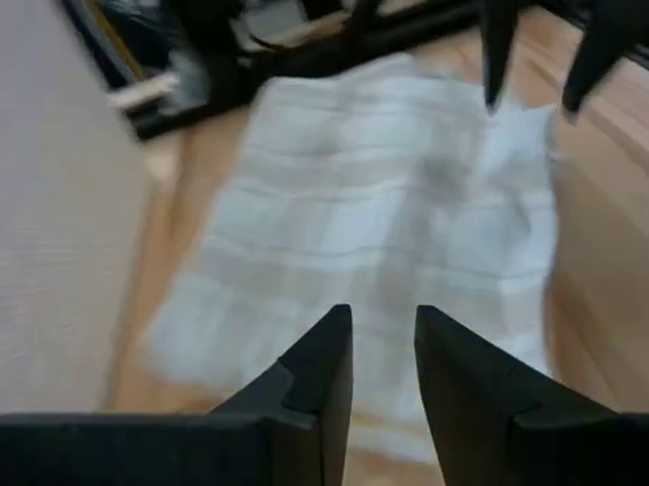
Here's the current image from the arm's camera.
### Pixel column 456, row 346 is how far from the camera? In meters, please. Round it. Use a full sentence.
In camera coordinates, pixel column 456, row 346 has a depth of 0.08 meters.

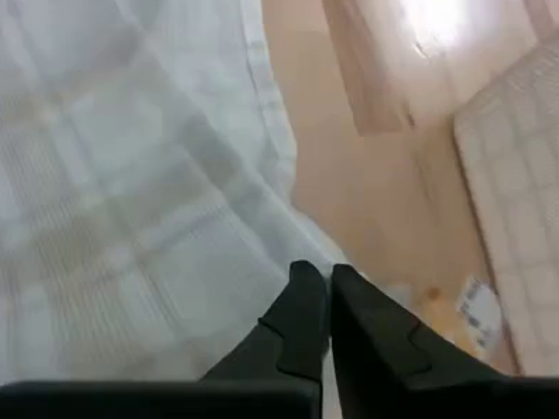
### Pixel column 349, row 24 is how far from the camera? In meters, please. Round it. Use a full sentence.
In camera coordinates, pixel column 349, row 24 has a depth of 0.31 meters.

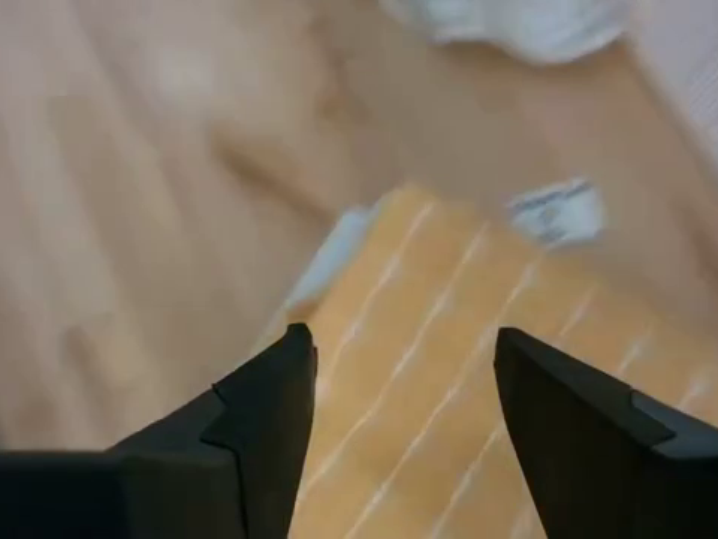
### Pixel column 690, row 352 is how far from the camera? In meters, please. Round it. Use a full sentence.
In camera coordinates, pixel column 690, row 352 has a depth of 0.26 meters.

